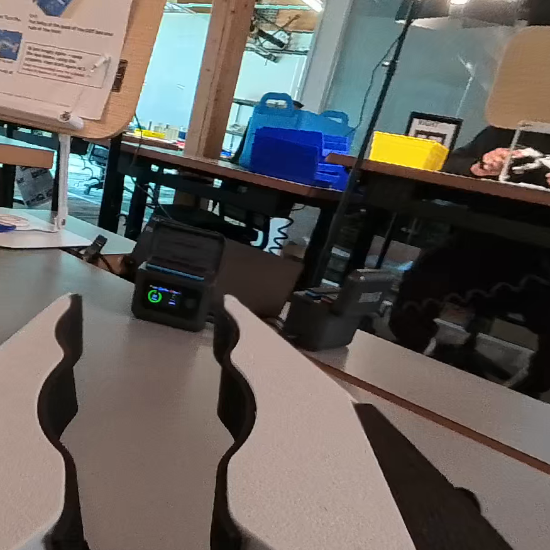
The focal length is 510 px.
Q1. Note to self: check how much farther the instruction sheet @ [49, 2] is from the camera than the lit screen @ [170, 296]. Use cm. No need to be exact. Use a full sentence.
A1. The depth offset of the instruction sheet @ [49, 2] relative to the lit screen @ [170, 296] is 18 cm.

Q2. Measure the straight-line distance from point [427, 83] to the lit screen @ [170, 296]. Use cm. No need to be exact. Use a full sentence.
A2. The Euclidean distance from point [427, 83] to the lit screen @ [170, 296] measures 382 cm.

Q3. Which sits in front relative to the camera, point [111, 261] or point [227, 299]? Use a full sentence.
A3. Of the two, point [111, 261] and point [227, 299], the one nearest the camera is point [227, 299].

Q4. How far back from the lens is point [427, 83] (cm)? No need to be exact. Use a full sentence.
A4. Relative to the camera, point [427, 83] sits at a depth of 395 cm.

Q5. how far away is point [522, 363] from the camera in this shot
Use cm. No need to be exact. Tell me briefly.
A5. Along the camera's viewing axis, point [522, 363] is 309 cm out.

